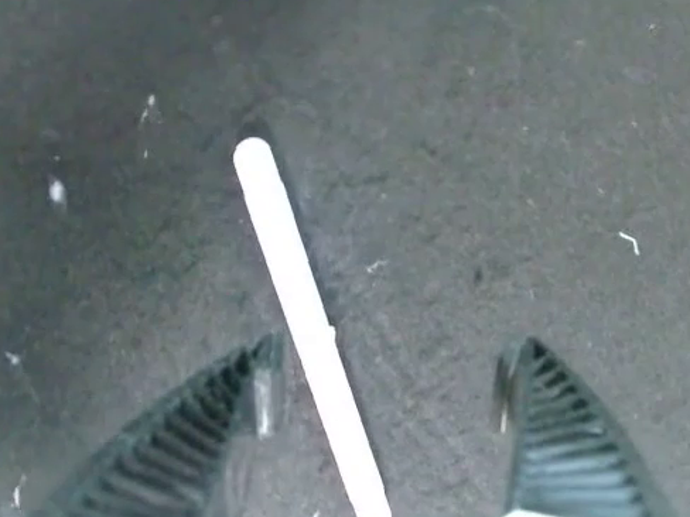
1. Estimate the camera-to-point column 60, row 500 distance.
About 3.4 inches
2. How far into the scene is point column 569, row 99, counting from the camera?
About 7.9 inches
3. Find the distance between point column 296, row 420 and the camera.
About 9.3 inches
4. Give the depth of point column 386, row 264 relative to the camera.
About 8.5 inches
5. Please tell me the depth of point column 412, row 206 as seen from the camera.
About 8.2 inches
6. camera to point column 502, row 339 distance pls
About 9.0 inches
